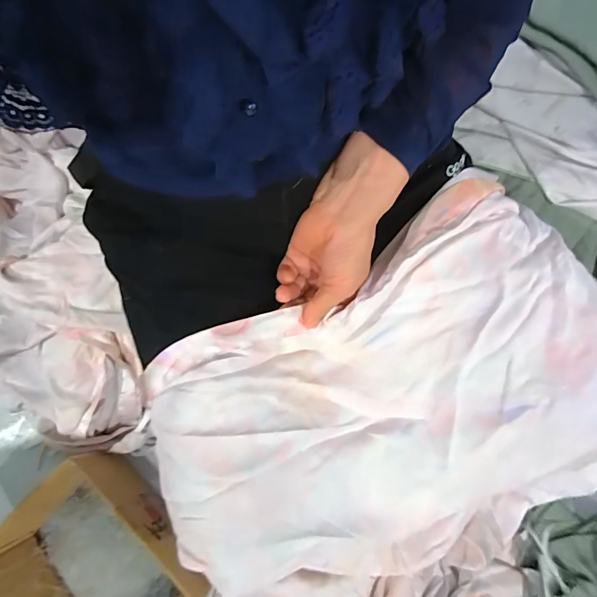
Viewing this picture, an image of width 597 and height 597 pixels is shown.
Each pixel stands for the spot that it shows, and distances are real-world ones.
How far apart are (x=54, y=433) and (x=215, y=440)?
1.789 feet

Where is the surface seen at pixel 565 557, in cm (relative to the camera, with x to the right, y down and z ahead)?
(49.1, 47.7, 71.3)

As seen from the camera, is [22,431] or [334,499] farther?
[22,431]

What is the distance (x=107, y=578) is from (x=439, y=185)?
2.469 ft

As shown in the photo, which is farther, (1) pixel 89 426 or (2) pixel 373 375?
(1) pixel 89 426

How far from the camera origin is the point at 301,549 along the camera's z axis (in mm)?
342

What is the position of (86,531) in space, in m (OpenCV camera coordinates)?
(-0.359, 0.395, 0.630)

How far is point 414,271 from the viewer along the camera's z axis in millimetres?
368

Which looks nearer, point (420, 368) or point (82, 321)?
point (420, 368)

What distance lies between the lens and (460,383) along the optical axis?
374 mm

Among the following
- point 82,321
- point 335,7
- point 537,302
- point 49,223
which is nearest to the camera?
point 335,7

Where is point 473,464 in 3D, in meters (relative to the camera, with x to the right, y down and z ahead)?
(0.170, 0.161, 0.372)

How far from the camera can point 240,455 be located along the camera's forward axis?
32.3 centimetres

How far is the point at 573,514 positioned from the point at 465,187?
2.316 feet

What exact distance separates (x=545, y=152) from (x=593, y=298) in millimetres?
298

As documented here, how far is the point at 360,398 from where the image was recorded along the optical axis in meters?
0.38

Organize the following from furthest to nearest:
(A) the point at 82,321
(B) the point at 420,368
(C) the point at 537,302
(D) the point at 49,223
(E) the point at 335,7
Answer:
1. (D) the point at 49,223
2. (A) the point at 82,321
3. (B) the point at 420,368
4. (C) the point at 537,302
5. (E) the point at 335,7

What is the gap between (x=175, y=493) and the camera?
0.35 metres

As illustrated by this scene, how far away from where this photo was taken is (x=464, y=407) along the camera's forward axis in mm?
372

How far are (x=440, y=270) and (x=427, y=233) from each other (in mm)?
40

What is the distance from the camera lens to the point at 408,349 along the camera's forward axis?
15.23 inches

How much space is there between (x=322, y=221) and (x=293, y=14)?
6.40 inches

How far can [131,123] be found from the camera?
210 millimetres
